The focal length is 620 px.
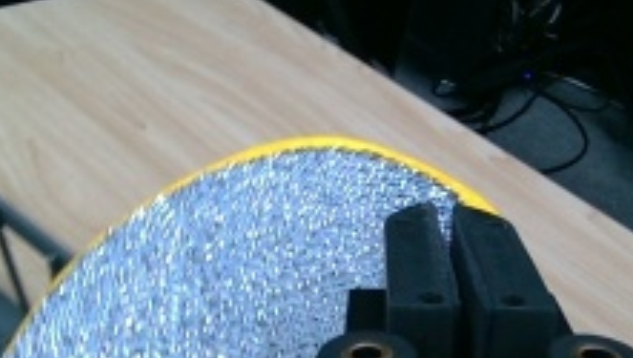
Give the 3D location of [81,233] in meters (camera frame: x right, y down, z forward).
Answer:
(-0.114, 0.028, 0.320)

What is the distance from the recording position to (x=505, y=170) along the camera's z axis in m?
0.40

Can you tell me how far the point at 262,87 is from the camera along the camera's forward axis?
0.44 m

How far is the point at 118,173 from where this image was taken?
35.8 cm

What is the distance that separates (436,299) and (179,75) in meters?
0.38

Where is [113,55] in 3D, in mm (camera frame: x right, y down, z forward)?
(-135, -82, 447)

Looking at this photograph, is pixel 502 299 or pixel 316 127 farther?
pixel 316 127

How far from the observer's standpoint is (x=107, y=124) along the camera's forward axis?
38.9 centimetres

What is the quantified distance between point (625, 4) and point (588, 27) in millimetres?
150

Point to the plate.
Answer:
[216, 353]

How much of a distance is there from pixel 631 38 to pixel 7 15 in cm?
147.6

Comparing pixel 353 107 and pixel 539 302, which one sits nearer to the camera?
pixel 539 302

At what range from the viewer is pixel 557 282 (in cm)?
32.9

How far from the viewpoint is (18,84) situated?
40.9 cm

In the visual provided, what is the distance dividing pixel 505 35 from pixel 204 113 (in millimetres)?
1353

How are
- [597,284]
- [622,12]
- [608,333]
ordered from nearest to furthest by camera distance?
[608,333] < [597,284] < [622,12]

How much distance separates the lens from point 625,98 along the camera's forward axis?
4.945ft

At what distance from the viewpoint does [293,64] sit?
1.539 ft
